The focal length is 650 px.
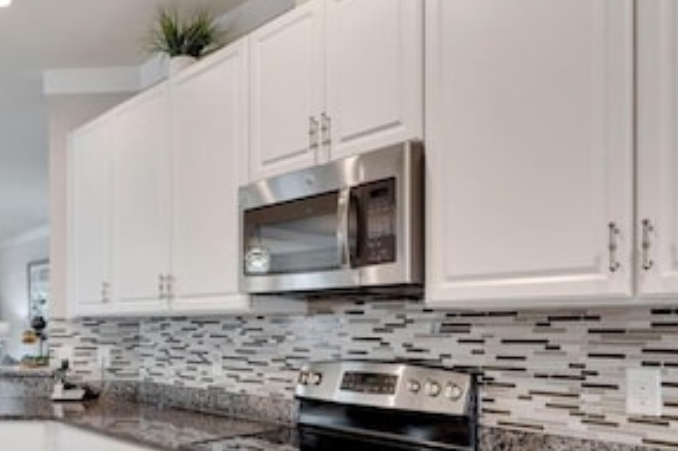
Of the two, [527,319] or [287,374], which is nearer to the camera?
[527,319]

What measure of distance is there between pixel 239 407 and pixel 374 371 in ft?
2.83

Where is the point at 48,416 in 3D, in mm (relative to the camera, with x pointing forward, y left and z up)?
(2762, 1338, -877)

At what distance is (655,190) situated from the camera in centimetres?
145

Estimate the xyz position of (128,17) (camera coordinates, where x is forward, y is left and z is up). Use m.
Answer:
(3.16, 1.01, 0.96)

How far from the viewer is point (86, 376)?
3.51m

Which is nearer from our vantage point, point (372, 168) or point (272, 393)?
point (372, 168)

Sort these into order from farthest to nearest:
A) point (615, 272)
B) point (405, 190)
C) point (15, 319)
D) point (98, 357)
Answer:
point (15, 319) → point (98, 357) → point (405, 190) → point (615, 272)

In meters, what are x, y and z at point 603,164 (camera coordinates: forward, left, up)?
(1.52, -0.56, 0.12)

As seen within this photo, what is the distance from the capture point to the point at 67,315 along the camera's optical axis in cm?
355

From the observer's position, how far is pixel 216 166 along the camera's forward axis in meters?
2.51

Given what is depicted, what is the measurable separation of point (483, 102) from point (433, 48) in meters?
0.23

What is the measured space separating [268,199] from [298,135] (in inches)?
9.1

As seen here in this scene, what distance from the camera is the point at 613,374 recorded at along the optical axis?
174 cm

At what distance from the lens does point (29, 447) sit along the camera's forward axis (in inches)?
108

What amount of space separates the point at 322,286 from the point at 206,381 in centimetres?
126

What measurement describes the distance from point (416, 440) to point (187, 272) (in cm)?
115

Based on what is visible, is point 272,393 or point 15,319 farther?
point 15,319

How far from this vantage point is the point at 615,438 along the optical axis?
1.70 m

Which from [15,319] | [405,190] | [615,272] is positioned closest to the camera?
[615,272]

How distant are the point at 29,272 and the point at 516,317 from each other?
9.32 metres

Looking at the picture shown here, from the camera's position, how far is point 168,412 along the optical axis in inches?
114

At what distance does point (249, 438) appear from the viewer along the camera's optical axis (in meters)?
2.15
